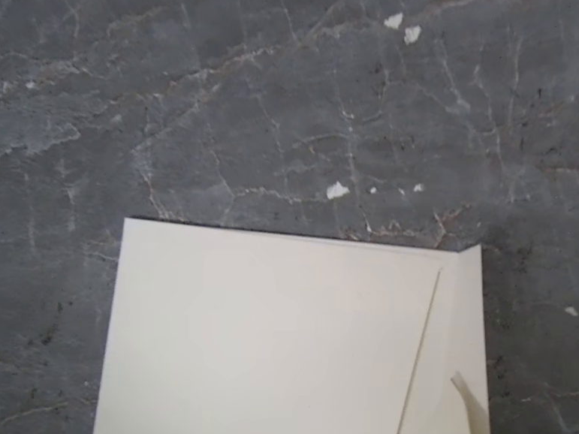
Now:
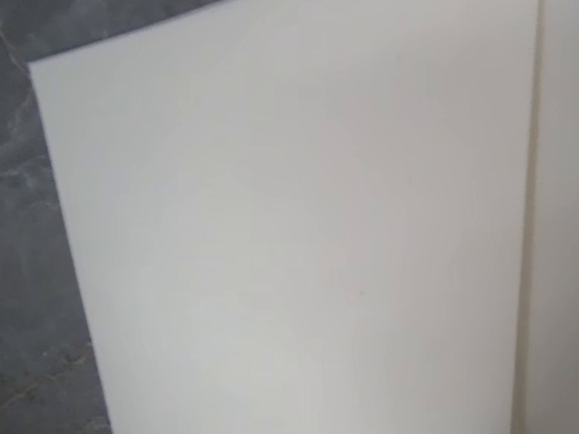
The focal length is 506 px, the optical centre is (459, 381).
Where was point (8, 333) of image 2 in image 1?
[57, 361]
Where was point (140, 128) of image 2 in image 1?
[232, 266]
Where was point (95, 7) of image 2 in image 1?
[227, 194]
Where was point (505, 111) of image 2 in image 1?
[456, 329]
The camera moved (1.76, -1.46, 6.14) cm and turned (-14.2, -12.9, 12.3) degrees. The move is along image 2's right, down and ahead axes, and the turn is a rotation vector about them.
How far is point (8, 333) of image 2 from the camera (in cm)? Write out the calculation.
Match in image 1: (57, 361)
Lens distortion: small
Without the rotation = (57, 361) rotated by (14.2, 12.9, -12.3) degrees = (203, 310)
Parallax in x = 203 - 8 = 195 px
Pixels from centre = 203 - 459 = -256 px
Depth = (focal length × move right - pixels from centre × move ahead) / parallax = (506 × 1.76 - (-256) × 6.14) / 195 = (890.56 - (-1571.84)) / 195 = 2462.4 / 195 = 12.6 cm
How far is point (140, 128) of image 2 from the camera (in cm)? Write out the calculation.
Match in image 1: (232, 266)
Lens distortion: small, but non-square pixels can throw off triangulation
Depth by eye ≈ 10.0 cm
